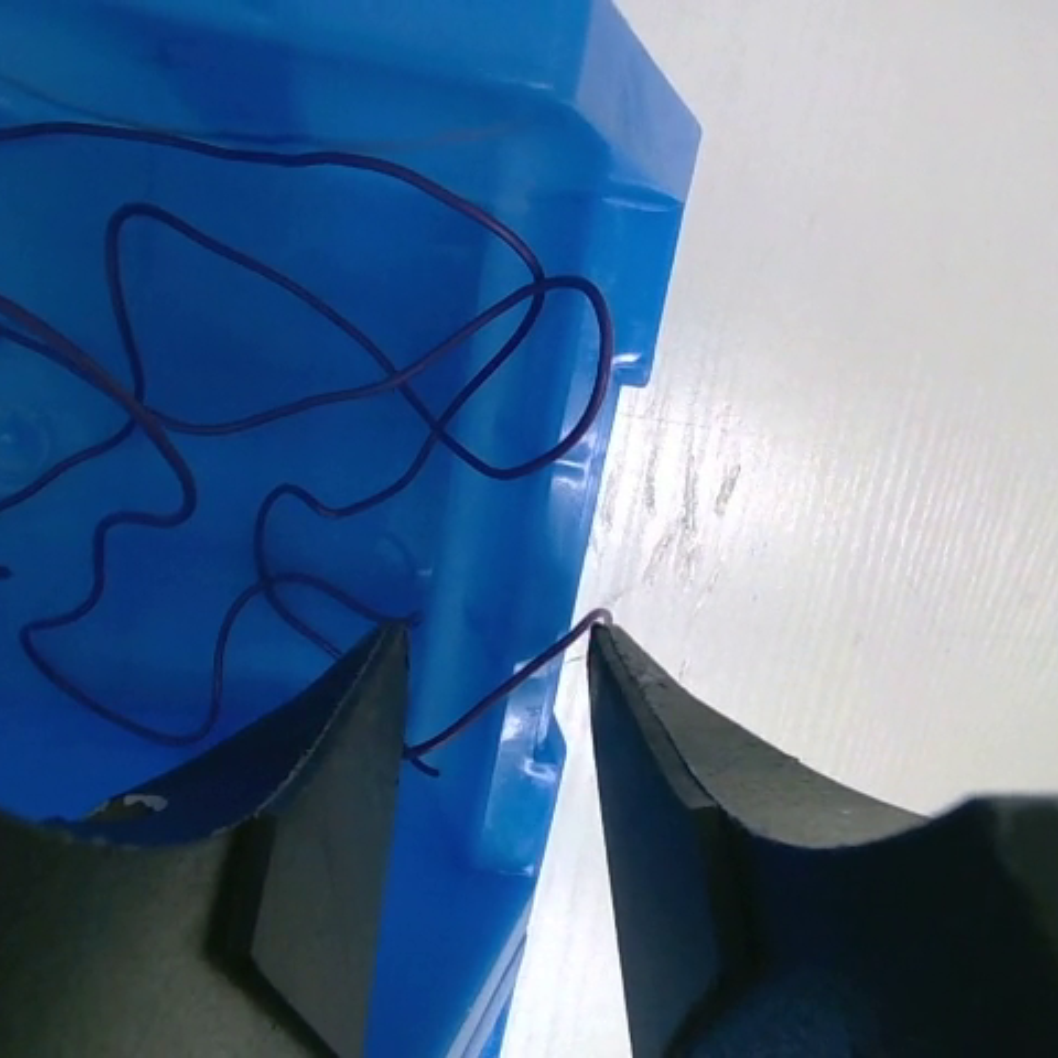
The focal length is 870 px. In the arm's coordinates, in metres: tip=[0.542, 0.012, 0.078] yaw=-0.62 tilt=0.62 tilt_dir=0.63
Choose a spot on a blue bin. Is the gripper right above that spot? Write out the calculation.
Blue bin: at (644, 155)
Going straight down, the gripper lands at: (436, 547)
Gap right in the image ≈ 0.017 m
Gap up in the image ≈ 0.075 m
Image right, in the arm's axes = (cos(yaw), sin(yaw)) = (cos(-0.62), sin(-0.62)) = (0.814, -0.581)
Image up, in the arm's axes = (-sin(yaw), cos(yaw)) = (0.581, 0.814)
Move = gap right * image right + gap up * image up = 0.017 * (0.814, -0.581) + 0.075 * (0.581, 0.814) = (0.057, 0.051) m
New position = tip + move = (0.542, 0.012) + (0.057, 0.051) = (0.599, 0.063) m
Length of the move = sqrt(0.057^2 + 0.051^2) = 0.076 m
Lined up (within 0.02 m)? 0.076 >= 0.02, so no
